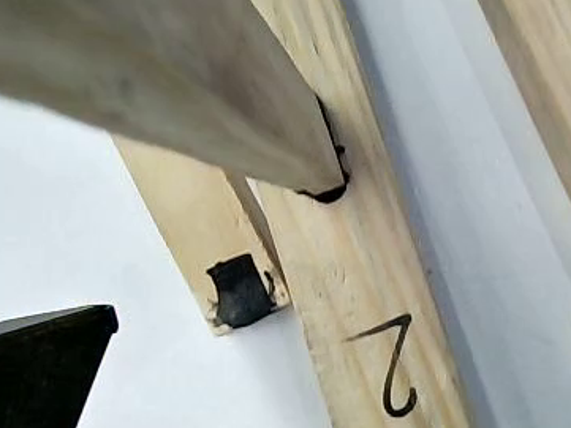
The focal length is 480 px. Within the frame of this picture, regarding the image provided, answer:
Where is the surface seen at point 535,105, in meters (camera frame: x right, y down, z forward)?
(0.074, -0.033, 0.139)

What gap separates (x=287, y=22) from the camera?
0.139m

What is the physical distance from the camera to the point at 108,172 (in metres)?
0.159

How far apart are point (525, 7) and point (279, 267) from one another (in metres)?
0.099

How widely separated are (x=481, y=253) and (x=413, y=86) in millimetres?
56

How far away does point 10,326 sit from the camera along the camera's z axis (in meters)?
0.078

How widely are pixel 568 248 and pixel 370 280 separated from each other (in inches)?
2.53

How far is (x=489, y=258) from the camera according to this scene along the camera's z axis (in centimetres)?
13.6

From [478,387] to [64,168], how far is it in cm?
14.1

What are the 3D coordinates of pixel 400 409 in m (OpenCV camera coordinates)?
(0.029, 0.050, 0.114)

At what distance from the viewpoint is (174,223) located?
0.462 ft

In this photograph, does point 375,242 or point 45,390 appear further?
point 375,242

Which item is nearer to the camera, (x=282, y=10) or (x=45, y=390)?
(x=45, y=390)

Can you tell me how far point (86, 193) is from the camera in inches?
6.24

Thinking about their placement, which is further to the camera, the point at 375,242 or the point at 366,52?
the point at 366,52

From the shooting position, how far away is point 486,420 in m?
0.127

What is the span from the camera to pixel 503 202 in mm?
139
